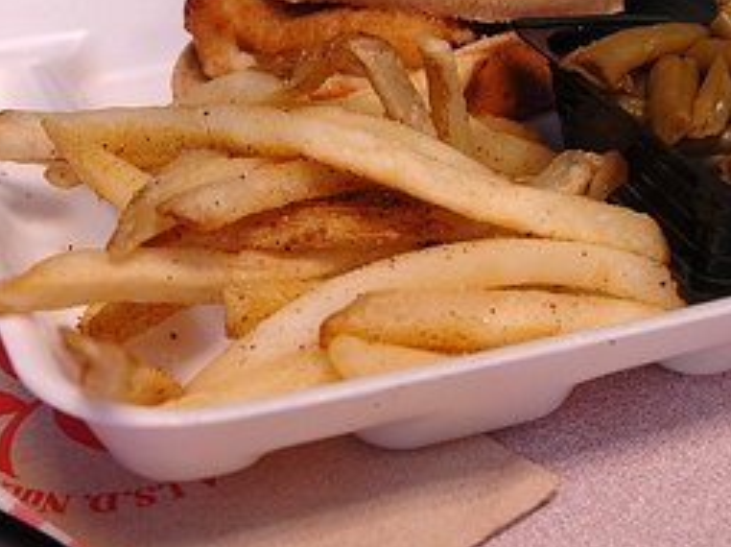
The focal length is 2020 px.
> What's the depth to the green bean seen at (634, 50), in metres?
It's 0.448 m away.
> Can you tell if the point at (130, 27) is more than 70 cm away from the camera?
Nope
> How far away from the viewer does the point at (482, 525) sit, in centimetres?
38.1 cm or so.
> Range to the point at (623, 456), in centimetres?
Roughly 40.2 cm.
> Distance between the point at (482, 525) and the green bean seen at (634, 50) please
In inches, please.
Roughly 4.9 in.
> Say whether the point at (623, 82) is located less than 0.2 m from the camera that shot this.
Nope
